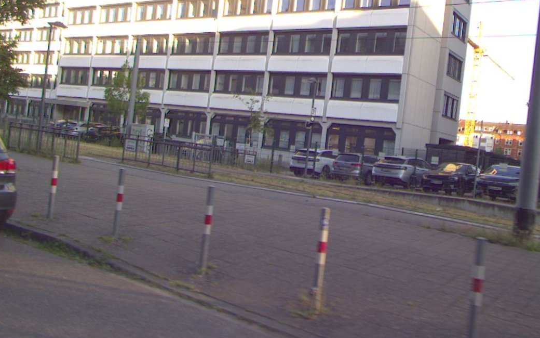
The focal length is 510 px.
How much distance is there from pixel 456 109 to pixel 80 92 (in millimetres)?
38856

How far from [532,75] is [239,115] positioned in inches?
1403

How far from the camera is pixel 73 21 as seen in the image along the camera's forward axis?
58855 mm

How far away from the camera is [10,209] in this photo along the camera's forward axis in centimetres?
627

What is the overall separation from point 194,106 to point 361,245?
131ft

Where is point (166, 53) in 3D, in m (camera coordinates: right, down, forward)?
(-9.54, -10.39, 49.00)

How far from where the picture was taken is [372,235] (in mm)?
8091

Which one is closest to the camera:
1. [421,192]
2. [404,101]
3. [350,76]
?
[421,192]

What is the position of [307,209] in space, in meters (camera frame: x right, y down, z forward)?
(0.77, 0.79, 10.36)

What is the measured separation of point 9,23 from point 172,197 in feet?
18.2

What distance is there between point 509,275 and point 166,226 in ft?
15.7

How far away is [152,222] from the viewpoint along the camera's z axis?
7.91 metres

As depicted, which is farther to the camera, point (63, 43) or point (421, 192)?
point (63, 43)

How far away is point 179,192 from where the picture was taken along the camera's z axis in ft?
37.7

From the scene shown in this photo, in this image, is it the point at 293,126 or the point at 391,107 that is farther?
the point at 293,126

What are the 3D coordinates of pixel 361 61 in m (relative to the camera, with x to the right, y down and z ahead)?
(6.49, -7.30, 35.56)

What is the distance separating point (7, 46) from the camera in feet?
159

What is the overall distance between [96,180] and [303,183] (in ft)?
30.1

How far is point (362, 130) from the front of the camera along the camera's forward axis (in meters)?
35.8

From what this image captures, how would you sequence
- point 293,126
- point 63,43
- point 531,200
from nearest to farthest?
point 531,200 < point 293,126 < point 63,43

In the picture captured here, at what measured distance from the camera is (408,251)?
7.17m

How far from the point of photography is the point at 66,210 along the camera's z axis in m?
8.29

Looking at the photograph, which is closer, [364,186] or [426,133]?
[364,186]
